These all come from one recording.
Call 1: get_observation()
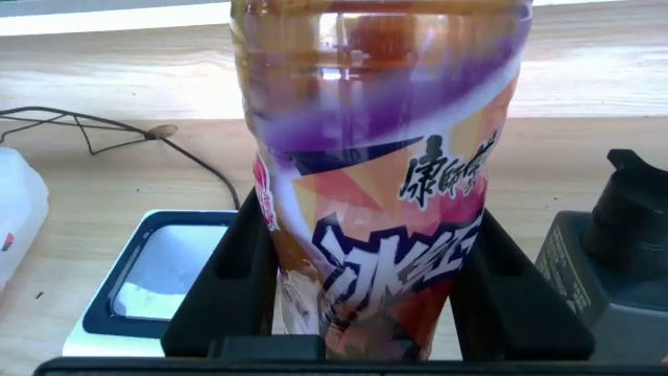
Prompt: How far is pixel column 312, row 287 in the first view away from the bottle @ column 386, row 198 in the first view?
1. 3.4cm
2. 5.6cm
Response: 1

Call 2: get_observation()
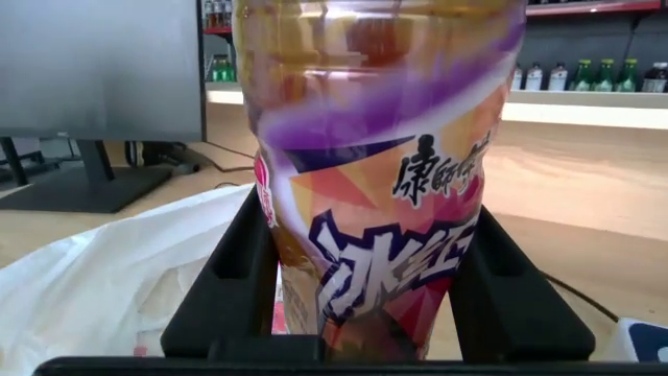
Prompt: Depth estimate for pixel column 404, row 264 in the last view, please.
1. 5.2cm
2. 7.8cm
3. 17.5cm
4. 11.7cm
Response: 2

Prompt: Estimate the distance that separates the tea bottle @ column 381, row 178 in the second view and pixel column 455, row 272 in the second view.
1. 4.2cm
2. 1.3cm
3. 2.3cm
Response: 1

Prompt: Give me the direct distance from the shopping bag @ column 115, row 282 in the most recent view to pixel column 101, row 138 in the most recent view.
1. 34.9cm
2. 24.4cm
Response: 1

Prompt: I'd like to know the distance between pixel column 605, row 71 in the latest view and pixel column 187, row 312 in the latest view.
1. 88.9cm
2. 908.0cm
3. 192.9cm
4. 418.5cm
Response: 3

